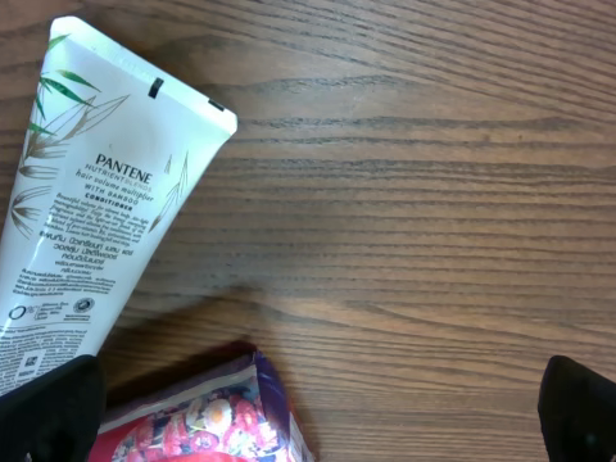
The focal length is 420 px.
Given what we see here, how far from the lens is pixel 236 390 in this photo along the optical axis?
7.50 inches

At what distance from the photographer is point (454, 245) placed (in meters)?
0.232

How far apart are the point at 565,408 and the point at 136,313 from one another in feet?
0.632

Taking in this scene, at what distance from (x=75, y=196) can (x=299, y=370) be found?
151 mm

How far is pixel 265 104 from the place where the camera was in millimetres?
192

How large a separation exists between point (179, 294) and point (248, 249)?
0.043 metres

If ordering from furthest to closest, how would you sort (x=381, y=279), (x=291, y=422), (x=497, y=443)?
(x=497, y=443)
(x=381, y=279)
(x=291, y=422)

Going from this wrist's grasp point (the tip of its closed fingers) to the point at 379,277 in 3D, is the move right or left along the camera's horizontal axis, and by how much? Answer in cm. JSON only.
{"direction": "right", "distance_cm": 3.9}

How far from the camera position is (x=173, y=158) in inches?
6.79

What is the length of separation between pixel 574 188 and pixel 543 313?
0.081 metres

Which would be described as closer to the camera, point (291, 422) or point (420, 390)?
point (291, 422)

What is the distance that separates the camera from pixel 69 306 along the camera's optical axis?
0.567ft

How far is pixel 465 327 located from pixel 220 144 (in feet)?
0.585

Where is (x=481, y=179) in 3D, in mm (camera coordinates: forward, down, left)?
(222, -28, -93)

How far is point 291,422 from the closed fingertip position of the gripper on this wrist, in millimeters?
129

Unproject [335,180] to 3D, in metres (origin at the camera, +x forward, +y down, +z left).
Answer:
(0.209, -0.025, -0.014)

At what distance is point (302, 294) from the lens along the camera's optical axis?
0.226 metres

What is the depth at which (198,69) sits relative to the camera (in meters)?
0.183

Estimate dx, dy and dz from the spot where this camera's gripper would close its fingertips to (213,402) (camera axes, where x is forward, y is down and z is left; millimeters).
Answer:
(92, 43, 43)

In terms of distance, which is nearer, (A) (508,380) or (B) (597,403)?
(B) (597,403)

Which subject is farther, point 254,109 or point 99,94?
point 254,109

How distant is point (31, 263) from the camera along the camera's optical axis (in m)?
0.152

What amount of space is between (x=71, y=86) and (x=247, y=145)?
0.246 feet

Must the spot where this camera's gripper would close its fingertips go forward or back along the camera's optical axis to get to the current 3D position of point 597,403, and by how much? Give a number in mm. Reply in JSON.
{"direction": "back", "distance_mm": 23}

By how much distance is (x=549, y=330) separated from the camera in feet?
0.863

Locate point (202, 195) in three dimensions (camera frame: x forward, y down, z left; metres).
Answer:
(0.200, -0.017, 0.051)

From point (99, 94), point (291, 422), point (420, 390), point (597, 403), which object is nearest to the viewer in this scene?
point (597, 403)
